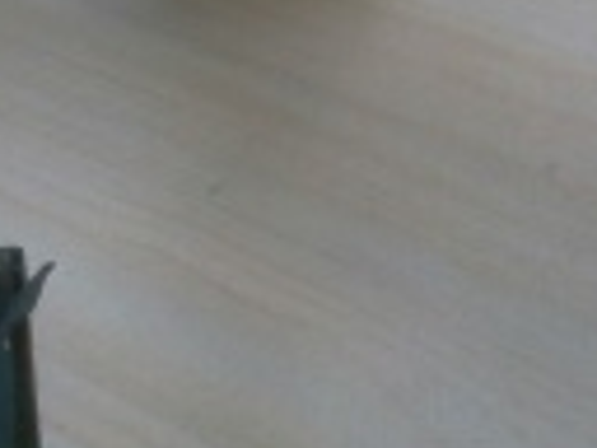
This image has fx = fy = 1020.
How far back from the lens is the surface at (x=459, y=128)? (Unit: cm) 16.6
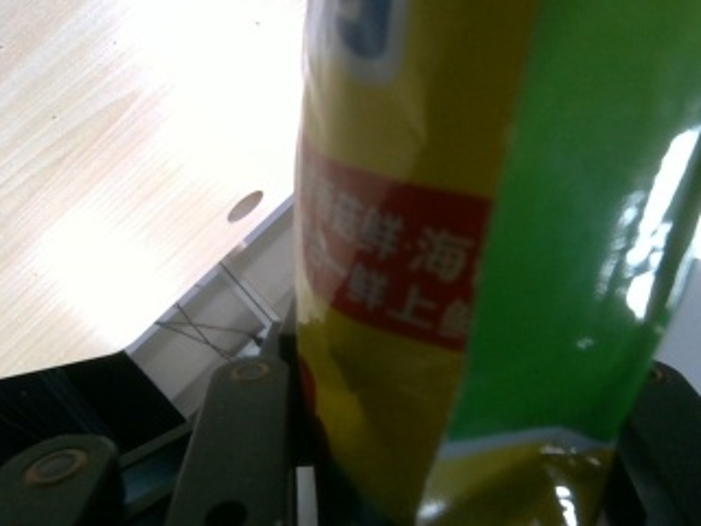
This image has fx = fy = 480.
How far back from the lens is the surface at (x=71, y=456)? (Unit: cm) 6.4
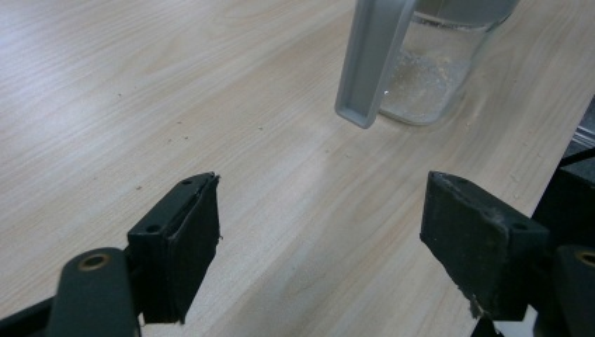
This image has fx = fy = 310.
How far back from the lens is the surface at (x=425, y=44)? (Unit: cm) 15.5
